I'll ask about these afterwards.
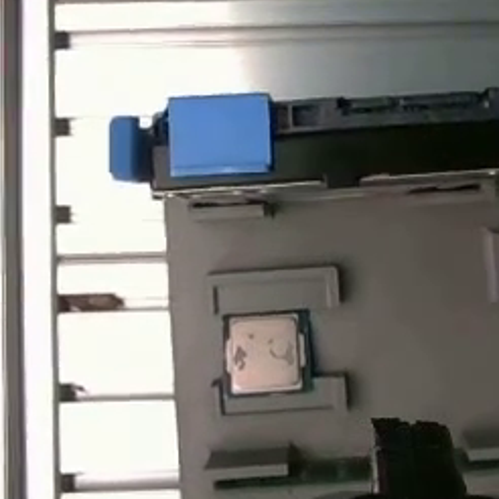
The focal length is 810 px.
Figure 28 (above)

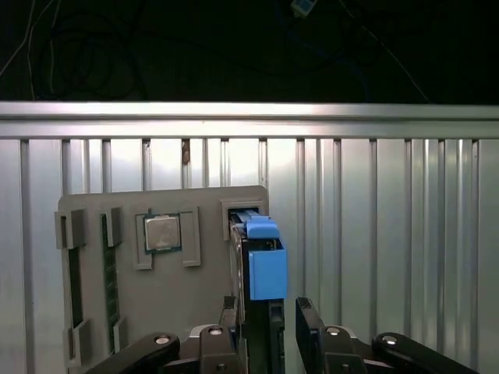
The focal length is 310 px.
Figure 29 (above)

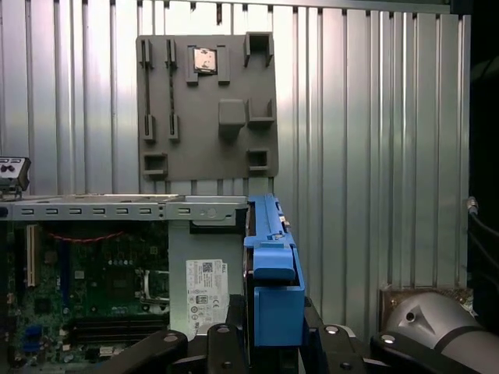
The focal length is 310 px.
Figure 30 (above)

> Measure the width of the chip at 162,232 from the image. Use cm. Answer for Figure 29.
3.2
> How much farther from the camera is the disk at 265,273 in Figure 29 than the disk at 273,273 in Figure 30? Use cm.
3.9
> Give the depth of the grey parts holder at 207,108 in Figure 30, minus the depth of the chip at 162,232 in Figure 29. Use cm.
16.4
